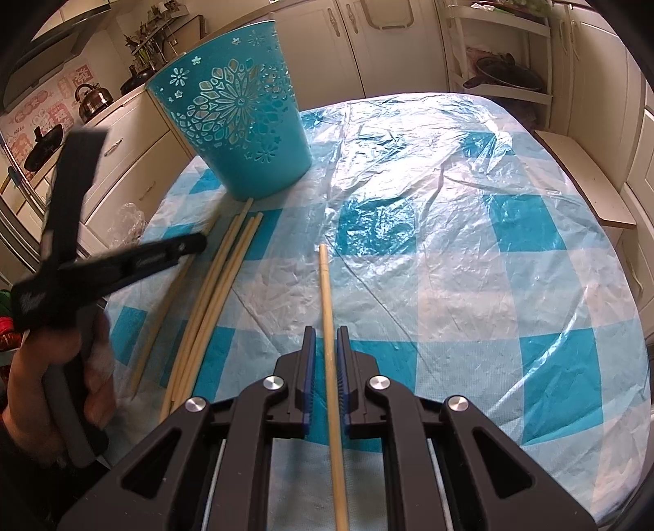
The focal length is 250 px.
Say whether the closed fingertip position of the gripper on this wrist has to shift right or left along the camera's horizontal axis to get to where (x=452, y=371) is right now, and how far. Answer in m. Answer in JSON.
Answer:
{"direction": "right", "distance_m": 0.059}

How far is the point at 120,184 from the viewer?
35.02 inches

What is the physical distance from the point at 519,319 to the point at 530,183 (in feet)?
0.43

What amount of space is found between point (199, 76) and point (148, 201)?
4.384 feet

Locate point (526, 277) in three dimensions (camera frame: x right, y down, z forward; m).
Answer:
(0.119, 0.002, 0.116)

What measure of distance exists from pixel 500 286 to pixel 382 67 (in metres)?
1.08

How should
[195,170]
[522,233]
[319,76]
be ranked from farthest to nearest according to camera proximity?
[319,76], [195,170], [522,233]

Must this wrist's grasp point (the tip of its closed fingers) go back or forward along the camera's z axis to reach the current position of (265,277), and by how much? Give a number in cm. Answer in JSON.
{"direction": "forward", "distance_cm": 4.5}

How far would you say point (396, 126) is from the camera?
253 mm

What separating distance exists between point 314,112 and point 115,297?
15.17 inches

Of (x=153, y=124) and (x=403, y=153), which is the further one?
(x=153, y=124)

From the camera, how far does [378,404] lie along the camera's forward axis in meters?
0.07

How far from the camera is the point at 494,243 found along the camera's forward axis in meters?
0.14

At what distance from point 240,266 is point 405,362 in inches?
5.43

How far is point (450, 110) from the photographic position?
0.827 feet

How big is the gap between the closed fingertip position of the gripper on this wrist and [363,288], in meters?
0.04

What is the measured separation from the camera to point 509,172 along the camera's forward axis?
0.542 ft

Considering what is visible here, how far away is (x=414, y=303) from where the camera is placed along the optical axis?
0.433ft

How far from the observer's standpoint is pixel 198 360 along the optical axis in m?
0.14

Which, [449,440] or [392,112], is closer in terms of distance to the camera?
[449,440]

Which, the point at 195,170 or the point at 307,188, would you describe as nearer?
the point at 307,188

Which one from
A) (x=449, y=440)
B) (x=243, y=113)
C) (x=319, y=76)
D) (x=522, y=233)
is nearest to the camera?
(x=449, y=440)

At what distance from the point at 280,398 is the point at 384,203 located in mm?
156

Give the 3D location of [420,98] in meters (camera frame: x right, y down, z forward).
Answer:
(0.139, -0.261, 0.289)

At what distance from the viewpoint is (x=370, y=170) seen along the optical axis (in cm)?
21.4

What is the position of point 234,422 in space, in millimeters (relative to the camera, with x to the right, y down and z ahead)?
(-27, 42, 59)

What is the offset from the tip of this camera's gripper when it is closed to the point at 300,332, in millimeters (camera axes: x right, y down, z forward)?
(-17, -3, 12)
